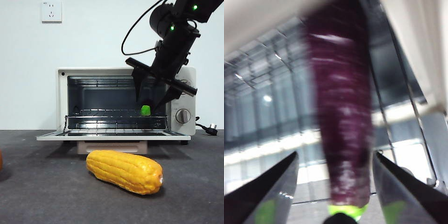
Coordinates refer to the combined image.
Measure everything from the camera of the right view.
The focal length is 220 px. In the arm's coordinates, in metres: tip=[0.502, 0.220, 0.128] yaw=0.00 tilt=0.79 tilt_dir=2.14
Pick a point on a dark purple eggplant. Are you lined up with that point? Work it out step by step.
Dark purple eggplant: pixel (340, 121)
Spot straight below the gripper: (337, 156)
Error right in the image ≈ 0.009 m
Error up in the image ≈ 0.018 m
Image right, in the arm's axes = (cos(yaw), sin(yaw)) = (cos(0.00), sin(0.00)) = (1.000, 0.000)
Image up, in the arm's axes = (-sin(yaw), cos(yaw)) = (0.000, 1.000)
Move = error right * image right + error up * image up = 0.009 * (1.000, 0.000) + 0.018 * (0.000, 1.000) = (0.009, 0.018) m
New position = tip + move = (0.502, 0.220) + (0.009, 0.018) = (0.511, 0.238) m
Distance to move = sqrt(0.009^2 + 0.018^2) = 0.02012 m
Lined up (within 0.02 m)? 0.02012 >= 0.02, so no
